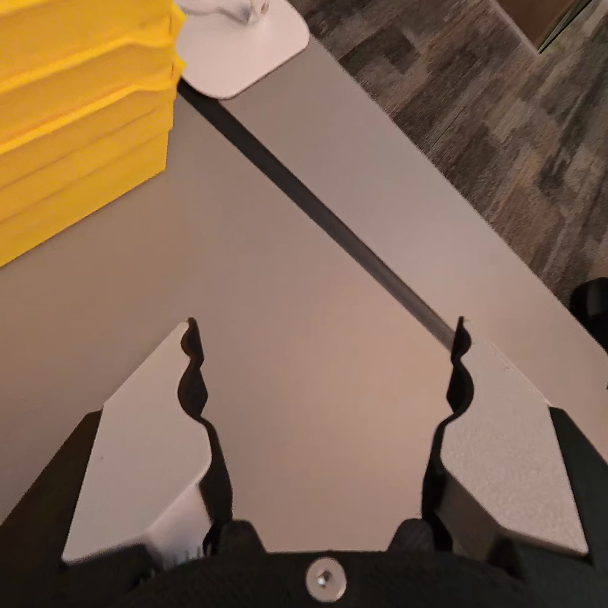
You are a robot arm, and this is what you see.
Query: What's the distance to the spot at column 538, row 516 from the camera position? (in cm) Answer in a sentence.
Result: The z-distance from the camera to the spot at column 538, row 516 is 5.4 cm.
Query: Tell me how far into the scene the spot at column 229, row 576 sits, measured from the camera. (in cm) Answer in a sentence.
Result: Looking through the camera, the spot at column 229, row 576 is about 4.7 cm away.
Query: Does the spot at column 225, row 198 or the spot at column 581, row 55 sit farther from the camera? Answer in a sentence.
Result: When the spot at column 225, row 198 and the spot at column 581, row 55 are compared by camera distance, the farther is the spot at column 581, row 55.
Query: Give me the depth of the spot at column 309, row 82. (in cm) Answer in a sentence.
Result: The spot at column 309, row 82 appears at a camera distance of 39.8 cm.
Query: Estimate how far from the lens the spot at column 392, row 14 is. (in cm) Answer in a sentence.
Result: Seen from the camera, the spot at column 392, row 14 lies at a depth of 169.7 cm.
